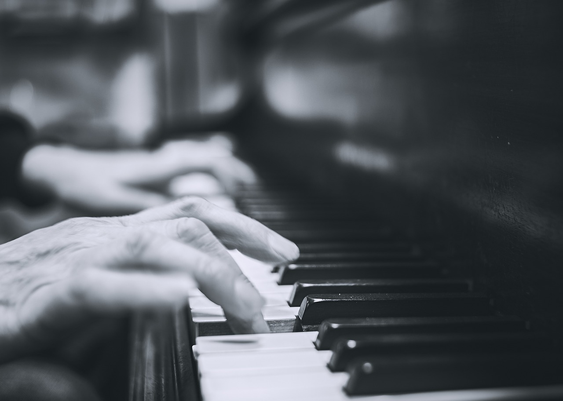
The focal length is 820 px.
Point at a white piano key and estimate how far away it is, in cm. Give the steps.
Pixel: (261, 361)
Opposite edges: (197, 365), (329, 357)
Size in pixels = √((329 - 197)² + (365 - 357)²) = 132 px
Real size ≈ 5.4 cm
Depth = focal length × real size / size in pixels = 820 × 5.4 / 132 = 33.5 cm
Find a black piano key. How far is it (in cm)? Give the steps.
Pixel: (434, 345)
Opposite edges: (333, 350), (550, 340)
Size in pixels = √((550 - 333)² + (350 - 340)²) = 217 px
Real size ≈ 8.7 cm
Depth = focal length × real size / size in pixels = 820 × 8.7 / 217 = 32.9 cm
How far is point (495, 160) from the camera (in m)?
0.382
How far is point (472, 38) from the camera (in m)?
0.405
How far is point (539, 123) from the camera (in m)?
0.350
